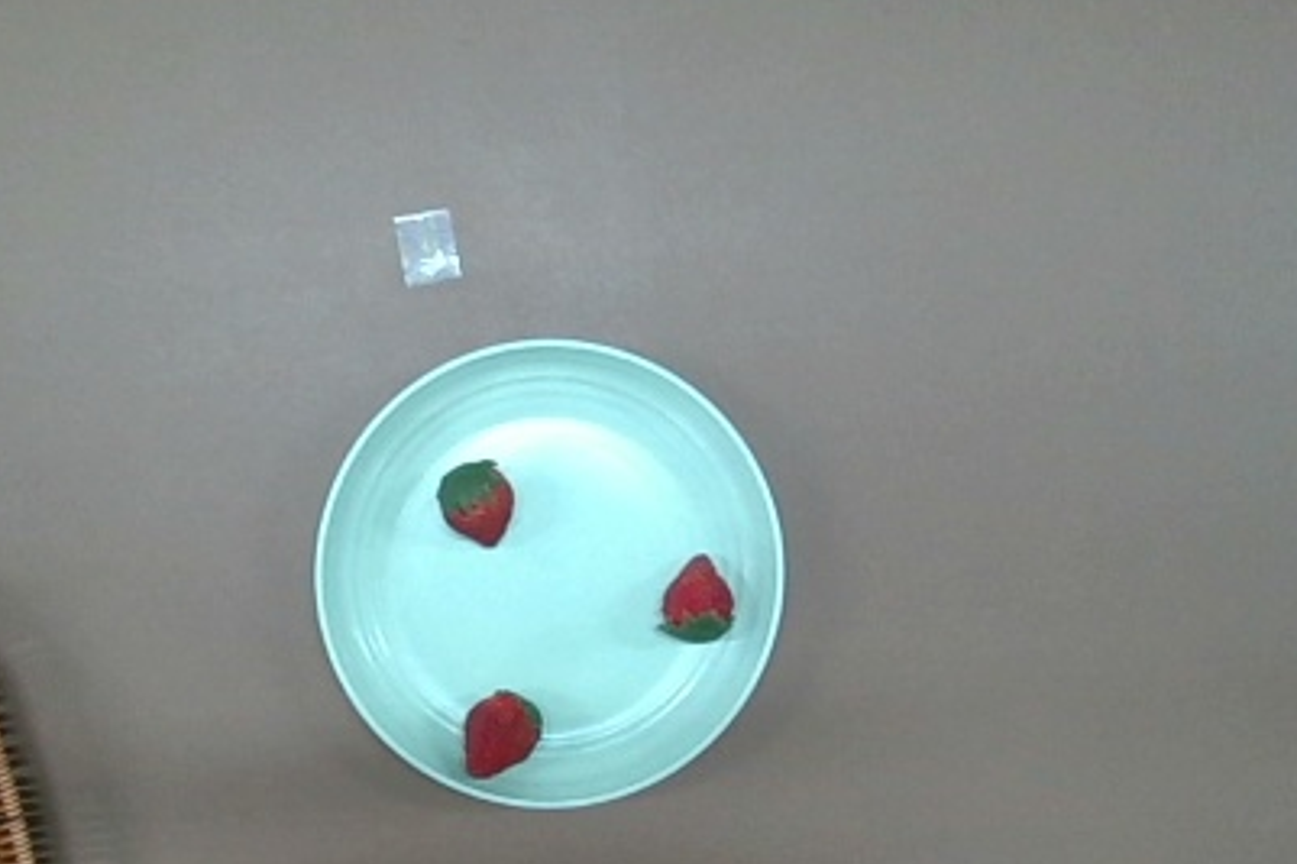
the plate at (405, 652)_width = 19.8 centimetres
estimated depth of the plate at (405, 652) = 54.5 centimetres
